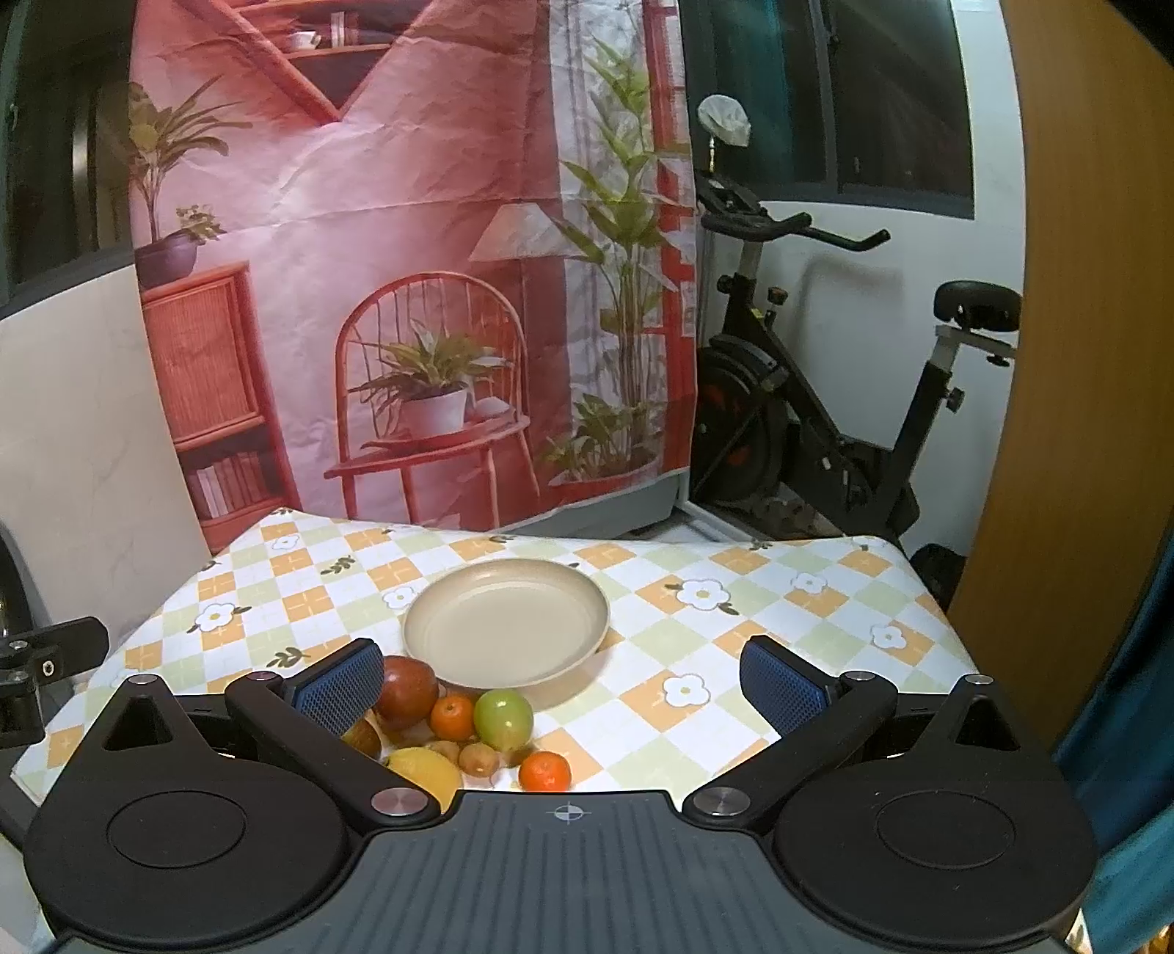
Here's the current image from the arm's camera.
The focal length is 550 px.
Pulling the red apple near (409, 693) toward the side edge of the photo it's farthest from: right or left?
Right.
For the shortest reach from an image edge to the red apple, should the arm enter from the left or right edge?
Left.
